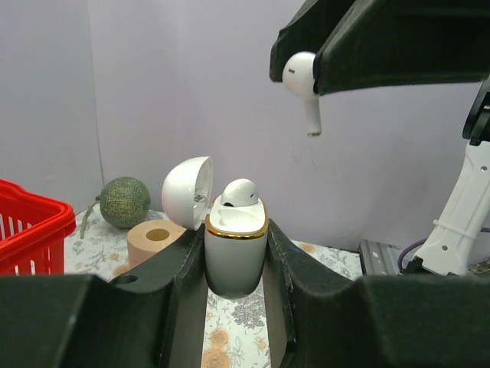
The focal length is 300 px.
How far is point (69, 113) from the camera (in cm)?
72.4
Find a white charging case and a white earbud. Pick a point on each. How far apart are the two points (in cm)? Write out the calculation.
White charging case: at (235, 233), depth ≈ 10.7 cm
White earbud: at (240, 193), depth ≈ 12.5 cm
Difference across the image ≈ 1.4 cm
Depth difference = 12.5 - 10.7 = 1.8 cm
Distance = √(difference across the image² + depth difference²) = √(1.4² + 1.8²) = 2.3 cm
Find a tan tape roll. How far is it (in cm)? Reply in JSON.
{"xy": [151, 235], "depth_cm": 53.7}
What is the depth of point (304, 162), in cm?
71.8
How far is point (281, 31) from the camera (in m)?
0.109
